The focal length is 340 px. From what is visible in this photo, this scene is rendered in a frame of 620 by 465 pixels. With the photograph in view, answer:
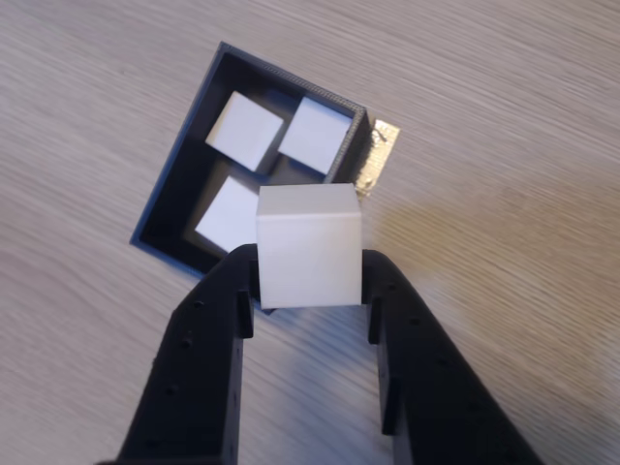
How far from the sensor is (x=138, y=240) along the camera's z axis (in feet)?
0.543

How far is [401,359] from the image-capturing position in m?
0.078

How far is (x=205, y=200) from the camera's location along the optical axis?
0.185 meters

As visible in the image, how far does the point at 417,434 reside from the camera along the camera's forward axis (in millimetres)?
63

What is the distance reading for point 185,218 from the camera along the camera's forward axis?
0.608 ft

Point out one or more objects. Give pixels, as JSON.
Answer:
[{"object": "white block", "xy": [308, 245]}]

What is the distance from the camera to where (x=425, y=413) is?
0.067m
